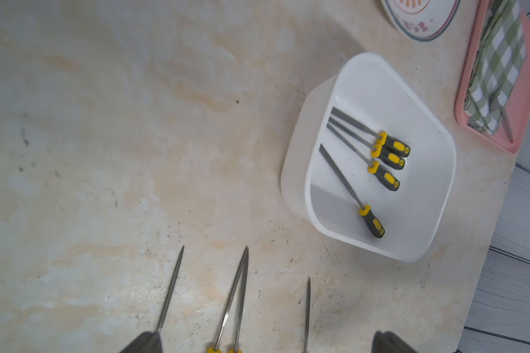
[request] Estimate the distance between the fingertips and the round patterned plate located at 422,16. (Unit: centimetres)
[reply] 42.1 cm.
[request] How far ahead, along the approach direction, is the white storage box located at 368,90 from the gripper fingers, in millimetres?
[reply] 212 mm.
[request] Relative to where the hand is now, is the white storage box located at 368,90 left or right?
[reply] Right.
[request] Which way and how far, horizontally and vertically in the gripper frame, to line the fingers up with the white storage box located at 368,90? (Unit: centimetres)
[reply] Right by 12.1 cm / up by 8.2 cm.
